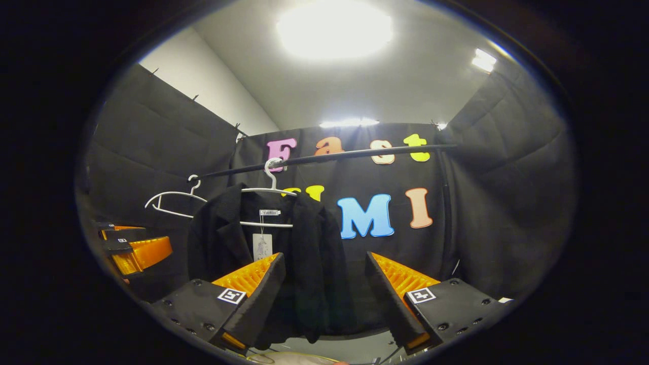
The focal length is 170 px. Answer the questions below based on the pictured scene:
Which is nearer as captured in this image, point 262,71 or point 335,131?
point 335,131

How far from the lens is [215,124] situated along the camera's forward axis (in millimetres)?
1089

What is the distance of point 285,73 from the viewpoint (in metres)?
1.766

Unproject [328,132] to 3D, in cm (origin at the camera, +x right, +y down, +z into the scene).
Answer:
(1.9, -50.7, 127.2)

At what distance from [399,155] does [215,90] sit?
2417mm

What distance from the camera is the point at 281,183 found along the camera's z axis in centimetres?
114.7

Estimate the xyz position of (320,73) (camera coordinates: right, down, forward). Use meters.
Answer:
(-0.076, -1.834, 1.806)

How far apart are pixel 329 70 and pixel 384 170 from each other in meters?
1.896

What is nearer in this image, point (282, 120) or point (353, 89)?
point (353, 89)

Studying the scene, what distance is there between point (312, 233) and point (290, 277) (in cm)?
15.4

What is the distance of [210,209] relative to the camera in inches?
11.40

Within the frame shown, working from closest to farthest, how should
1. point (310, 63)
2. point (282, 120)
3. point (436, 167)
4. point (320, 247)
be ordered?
point (320, 247) < point (436, 167) < point (310, 63) < point (282, 120)

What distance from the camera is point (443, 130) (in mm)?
921

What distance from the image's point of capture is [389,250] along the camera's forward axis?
852 mm

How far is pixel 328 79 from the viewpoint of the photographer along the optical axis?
192.8cm

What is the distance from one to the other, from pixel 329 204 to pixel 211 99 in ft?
6.990

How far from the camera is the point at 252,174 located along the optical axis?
119.4 centimetres

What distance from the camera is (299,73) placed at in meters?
1.789

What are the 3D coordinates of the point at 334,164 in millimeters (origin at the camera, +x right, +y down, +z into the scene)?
(63, -174, 1132)

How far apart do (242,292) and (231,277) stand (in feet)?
0.095

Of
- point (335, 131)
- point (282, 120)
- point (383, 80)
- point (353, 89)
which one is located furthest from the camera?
point (282, 120)

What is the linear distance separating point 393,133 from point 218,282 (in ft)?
4.481

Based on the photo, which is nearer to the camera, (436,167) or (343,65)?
(436,167)
